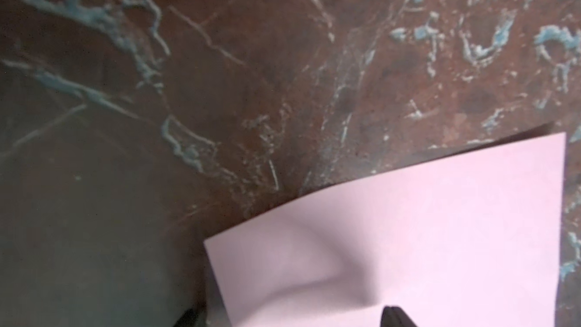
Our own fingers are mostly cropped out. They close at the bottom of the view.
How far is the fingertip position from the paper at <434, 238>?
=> about 0.055 m
